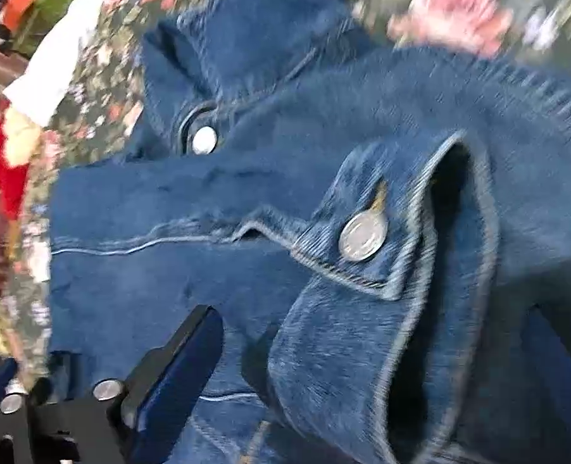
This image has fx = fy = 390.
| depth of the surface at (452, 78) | 0.12 meters. |
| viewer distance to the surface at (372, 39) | 0.16 meters. |
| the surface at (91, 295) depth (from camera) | 0.33 meters. |
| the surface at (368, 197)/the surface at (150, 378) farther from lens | The surface at (368, 197). |
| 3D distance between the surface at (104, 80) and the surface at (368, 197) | 0.42 meters. |
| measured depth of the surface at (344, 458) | 0.12 meters. |
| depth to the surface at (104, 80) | 0.41 meters. |
